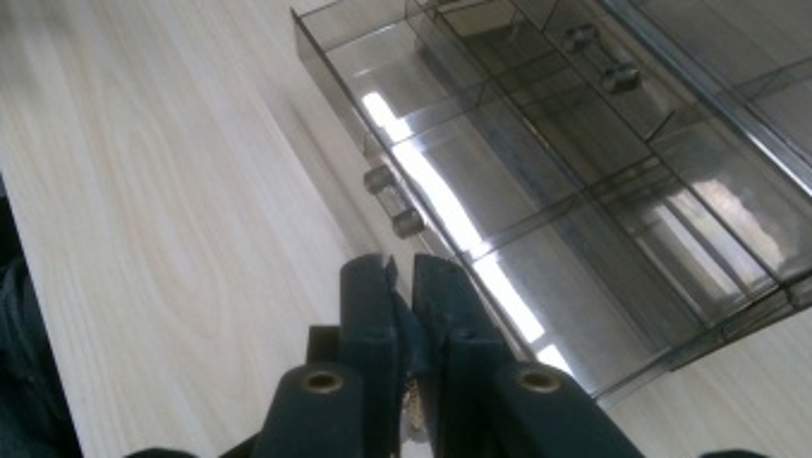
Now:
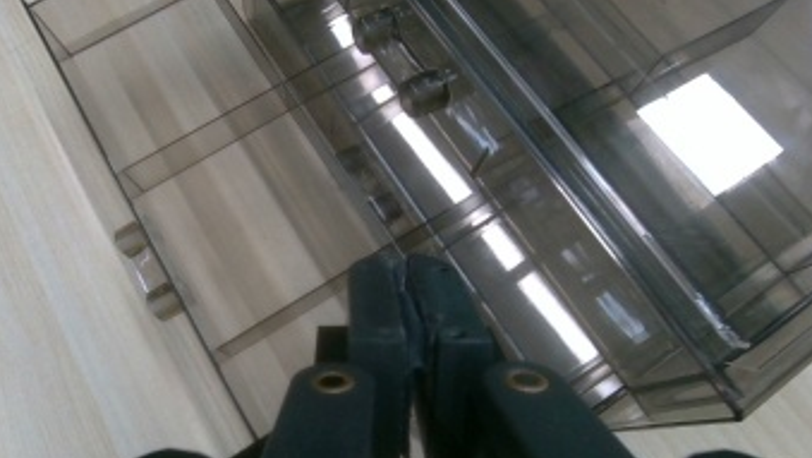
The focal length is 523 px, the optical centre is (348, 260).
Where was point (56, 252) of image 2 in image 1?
[281, 204]
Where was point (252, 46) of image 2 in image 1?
[420, 70]
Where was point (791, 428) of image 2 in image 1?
out of view
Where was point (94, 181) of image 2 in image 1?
[307, 155]
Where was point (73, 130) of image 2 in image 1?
[287, 119]
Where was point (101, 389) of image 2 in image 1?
[323, 306]
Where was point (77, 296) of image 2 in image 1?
[300, 236]
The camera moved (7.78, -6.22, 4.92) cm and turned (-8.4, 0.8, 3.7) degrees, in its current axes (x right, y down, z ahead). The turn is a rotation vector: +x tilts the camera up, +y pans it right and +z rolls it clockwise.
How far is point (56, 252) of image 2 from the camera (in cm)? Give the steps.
Same point in image 1: (281, 204)
Lens distortion: small
Without the rotation = (281, 204) rotated by (8.4, -0.8, -3.7) degrees = (266, 129)
Disparity in x = 266 − 56 = 210 px
Pixels from centre = 266 − 348 = -82 px
Depth = (focal length × move right − pixels from centre × move ahead) ÷ disparity = (523 × 7.78 − (-82) × 4.92) ÷ 210 = (4068.94 − (-403.44)) ÷ 210 = 4472.38 ÷ 210 = 21.3 cm
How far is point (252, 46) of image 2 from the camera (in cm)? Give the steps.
Same point in image 1: (420, 70)
Lens distortion: small
Without the rotation = (420, 70) rotated by (8.4, -0.8, -3.7) degrees = (401, -26)
Disparity in x = 401 − 252 = 149 px
Pixels from centre = 401 − 348 = 53 px
Depth = (focal length × move right − pixels from centre × move ahead) ÷ disparity = (523 × 7.78 − 53 × 4.92) ÷ 149 = (4068.94 − 260.76) ÷ 149 = 3808.18 ÷ 149 = 25.6 cm
